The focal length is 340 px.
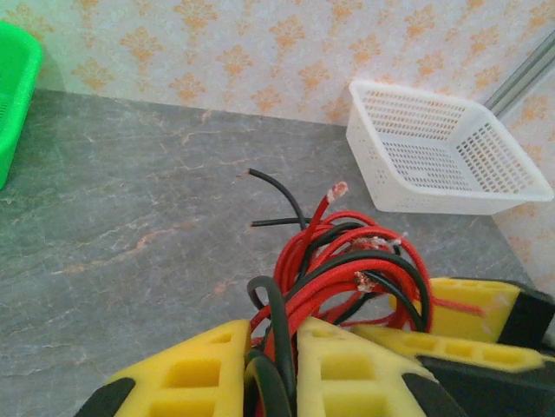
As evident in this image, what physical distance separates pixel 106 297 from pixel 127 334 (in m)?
0.048

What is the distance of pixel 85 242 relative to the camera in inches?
15.94

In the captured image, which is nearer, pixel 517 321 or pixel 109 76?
pixel 517 321

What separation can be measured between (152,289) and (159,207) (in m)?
0.119

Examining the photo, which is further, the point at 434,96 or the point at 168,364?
the point at 434,96

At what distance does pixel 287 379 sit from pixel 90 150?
507 mm

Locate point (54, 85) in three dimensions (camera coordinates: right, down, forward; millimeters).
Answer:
(-342, -193, 527)

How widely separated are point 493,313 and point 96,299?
0.369m

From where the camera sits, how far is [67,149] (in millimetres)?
475

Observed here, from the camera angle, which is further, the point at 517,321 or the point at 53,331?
the point at 53,331

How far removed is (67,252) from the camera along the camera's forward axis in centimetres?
39.2

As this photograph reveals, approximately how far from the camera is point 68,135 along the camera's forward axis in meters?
0.489

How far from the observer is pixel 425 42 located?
58.9 centimetres

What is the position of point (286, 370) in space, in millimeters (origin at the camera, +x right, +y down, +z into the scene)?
(3, 33, 70)

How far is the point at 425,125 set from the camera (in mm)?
727

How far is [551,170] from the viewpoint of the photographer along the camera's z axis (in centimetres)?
63.3

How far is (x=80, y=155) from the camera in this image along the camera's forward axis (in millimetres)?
474
